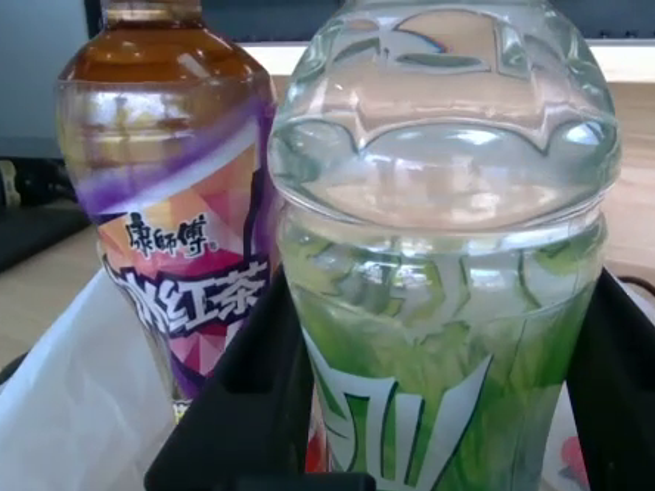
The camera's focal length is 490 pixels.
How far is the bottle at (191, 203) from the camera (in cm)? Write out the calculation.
Real span ≈ 5.3 cm
Endpoints: (81, 206), (273, 202)
Span in pixels = √((273 − 81)² + (206 − 202)²) = 192 px
Distance from the camera = focal length × real span ÷ span in pixels = 490 × 5.3 ÷ 192 = 13.5 cm
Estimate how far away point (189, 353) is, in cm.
15.6
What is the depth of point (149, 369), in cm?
20.6
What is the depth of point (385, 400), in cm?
8.7
